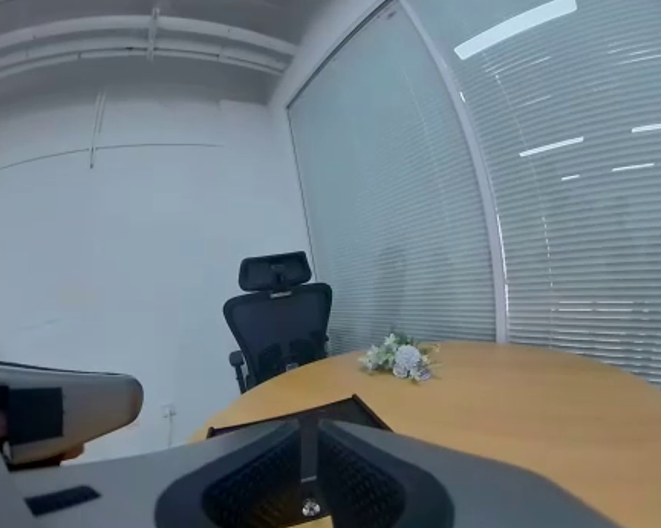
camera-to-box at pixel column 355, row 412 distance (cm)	28.8
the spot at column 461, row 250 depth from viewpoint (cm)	81.9
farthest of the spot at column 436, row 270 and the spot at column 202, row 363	spot at column 202, row 363
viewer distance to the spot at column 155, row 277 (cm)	116.3
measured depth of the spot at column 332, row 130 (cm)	131.2
